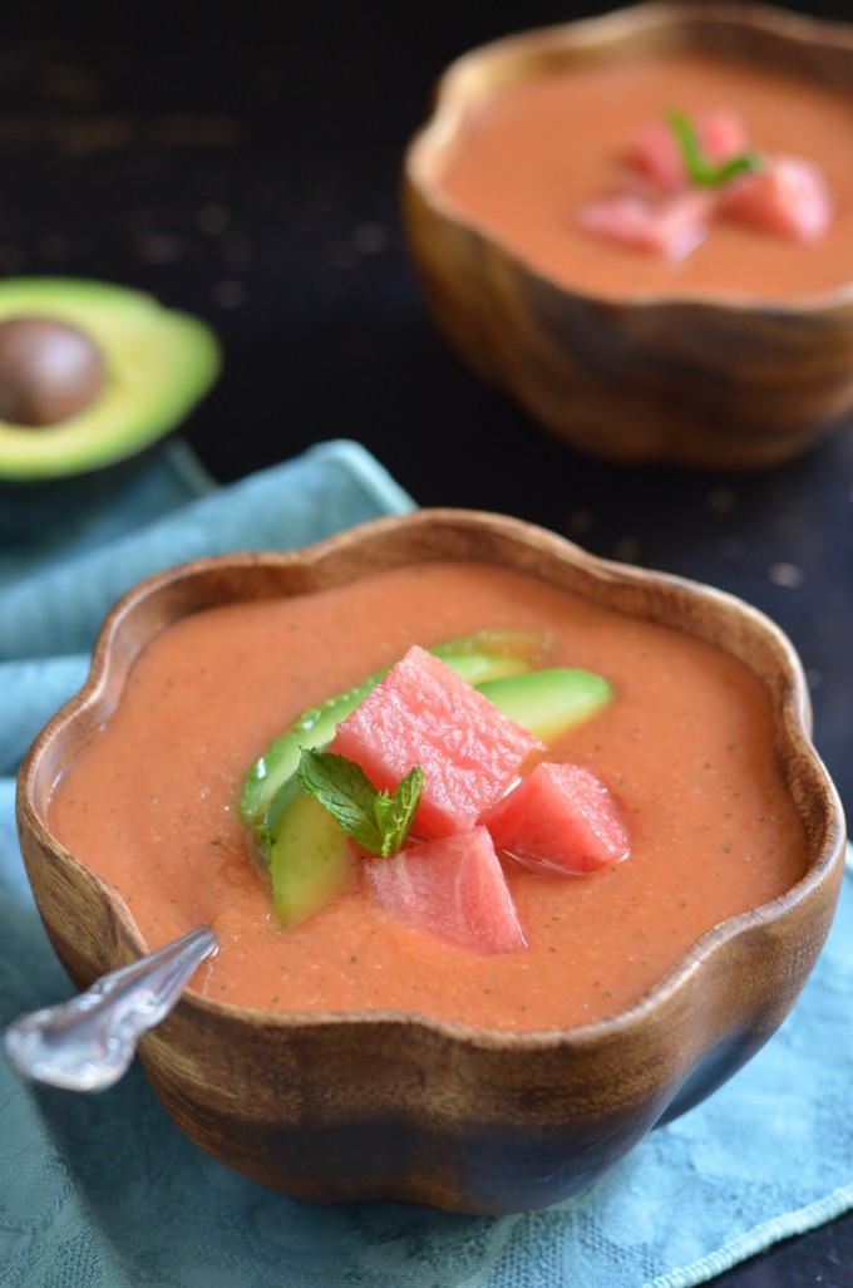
real distance the wooden bowl located at (410, 1063) to the fresh mint sprig located at (360, 800):
0.054 metres
distance the watermelon chunk located at (434, 742) to the avocado slice located at (335, 709):
0.032 metres
breadth of the fresh mint sprig located at (360, 800):
0.018 metres
